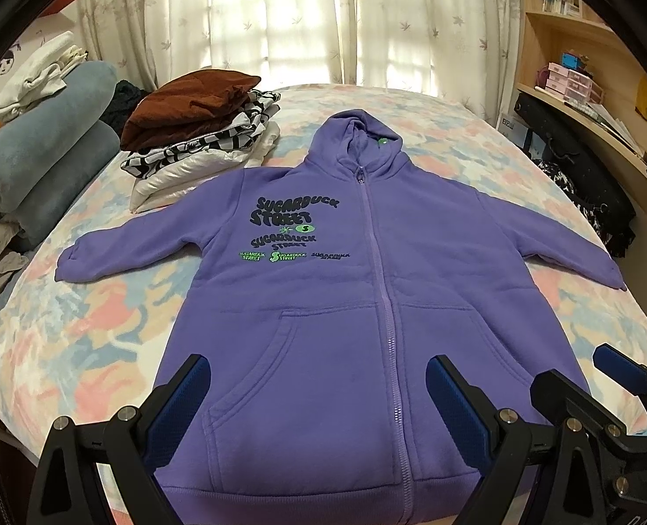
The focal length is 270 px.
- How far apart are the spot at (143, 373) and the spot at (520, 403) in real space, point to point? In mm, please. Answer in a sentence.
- The distance separating the spot at (143, 373) and the spot at (520, 403) is roughly 406 mm.
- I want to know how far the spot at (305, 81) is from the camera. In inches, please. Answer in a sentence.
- The estimated depth of the spot at (305, 81) from the camera is 47.6 in.
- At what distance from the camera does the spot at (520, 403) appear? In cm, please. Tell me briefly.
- The depth of the spot at (520, 403) is 19.0 cm.
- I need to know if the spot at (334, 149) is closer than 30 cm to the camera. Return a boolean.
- False
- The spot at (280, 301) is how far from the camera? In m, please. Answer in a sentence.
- The camera sees the spot at (280, 301) at a depth of 0.302 m.
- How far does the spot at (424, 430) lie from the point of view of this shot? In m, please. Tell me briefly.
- The spot at (424, 430) is at a depth of 0.182 m.
